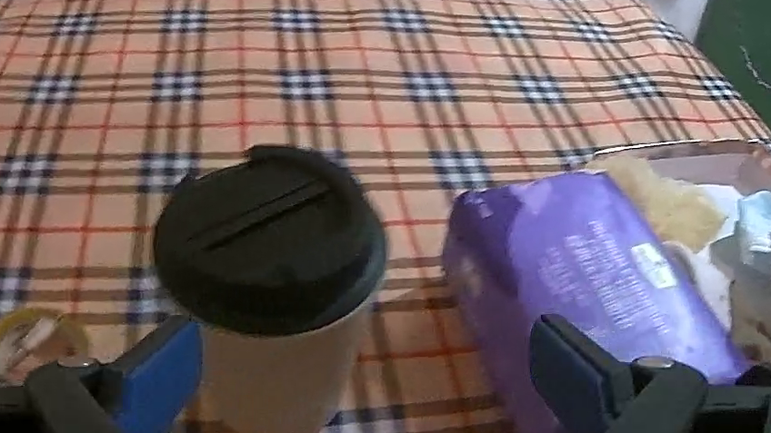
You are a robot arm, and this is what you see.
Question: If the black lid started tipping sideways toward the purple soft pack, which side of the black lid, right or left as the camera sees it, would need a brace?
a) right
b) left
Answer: a

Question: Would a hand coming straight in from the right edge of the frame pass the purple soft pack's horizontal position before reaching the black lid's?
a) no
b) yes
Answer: b

